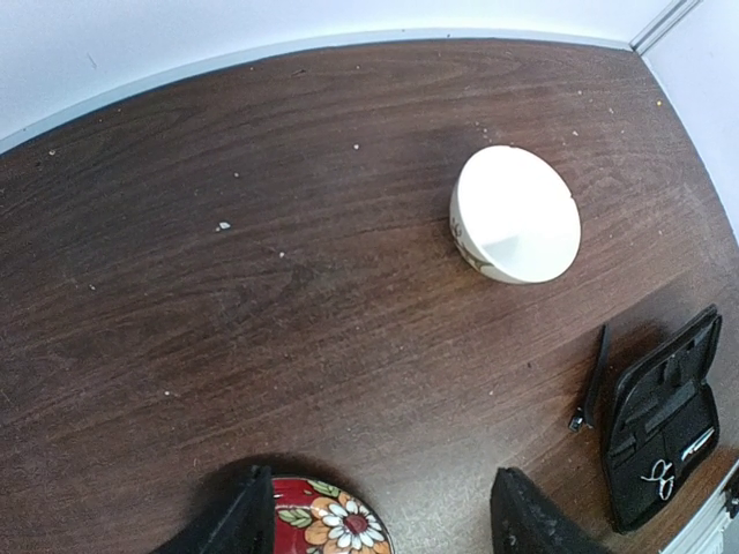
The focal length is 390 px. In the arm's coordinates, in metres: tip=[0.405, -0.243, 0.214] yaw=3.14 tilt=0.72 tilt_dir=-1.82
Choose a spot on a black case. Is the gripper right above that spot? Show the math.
Black case: pixel (661, 414)
Spot straight below the gripper: (326, 425)
Offset right in the picture ≈ 0.366 m
Offset up in the picture ≈ -0.017 m (as if seen from straight overhead; perspective puts the point's pixel above the landing spot)
Picture right, in the arm's axes = (cos(yaw), sin(yaw)) = (cos(3.14), sin(3.14)) = (-1.000, 0.002)
Picture up, in the arm's axes = (-sin(yaw), cos(yaw)) = (-0.002, -1.000)
Move = offset right × picture right + offset up × picture up = 0.366 × (-1.000, 0.002) + (-0.017) × (-0.002, -1.000) = (-0.366, 0.018) m
Target = tip + move = (0.405, -0.243) + (-0.366, 0.018) = (0.039, -0.225) m
Length of the move = √((-0.366)² + 0.018²) = 0.366 m
Lined up (within 0.02 m)? 0.366 ≥ 0.02, so no
